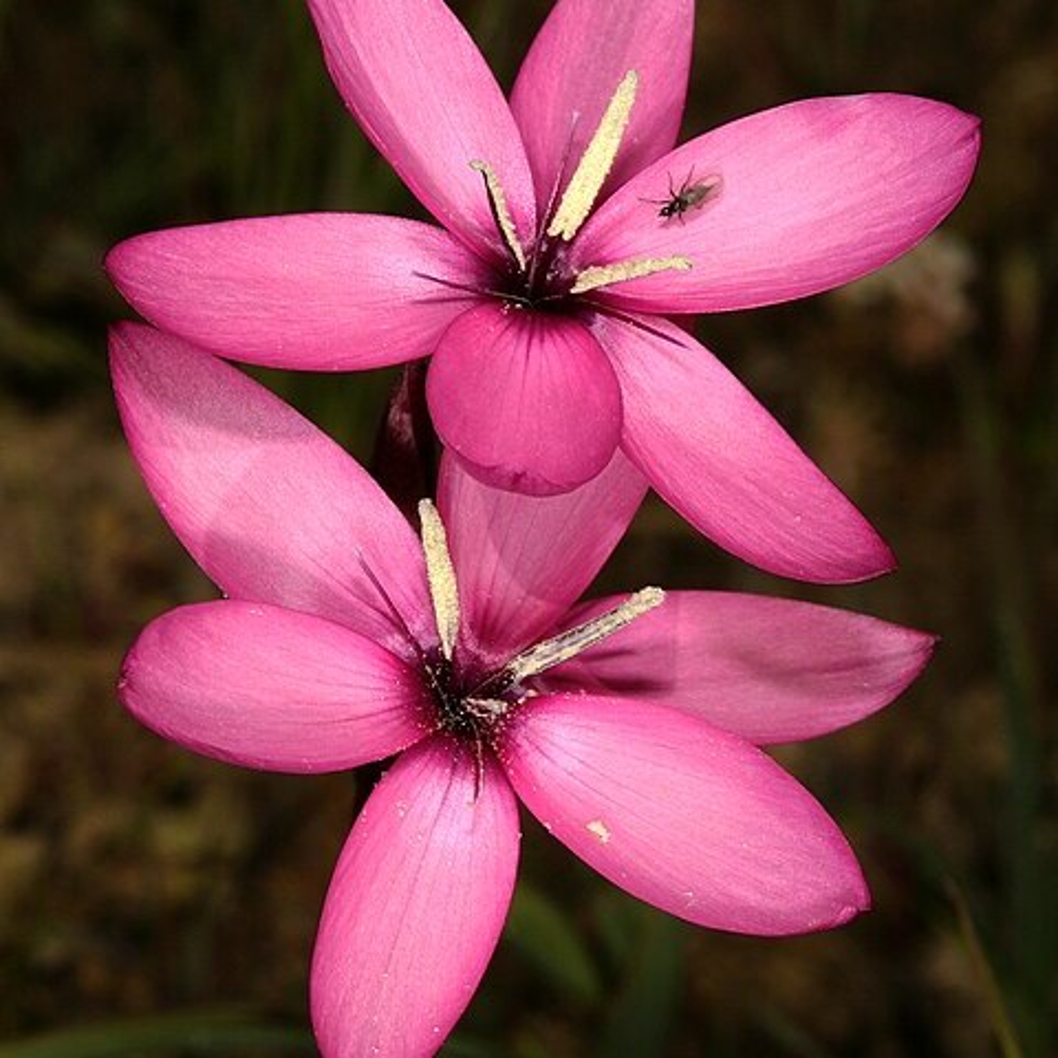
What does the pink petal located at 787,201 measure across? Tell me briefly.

The real width of the pink petal located at 787,201 is roughly 0.010 metres.

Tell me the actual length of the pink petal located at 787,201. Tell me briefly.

The maximum extent of the pink petal located at 787,201 is roughly 0.022 metres.

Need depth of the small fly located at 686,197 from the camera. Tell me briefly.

The small fly located at 686,197 is at a depth of 0.133 metres.

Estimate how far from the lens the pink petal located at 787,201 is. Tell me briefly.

The estimated depth of the pink petal located at 787,201 from the camera is 0.134 metres.

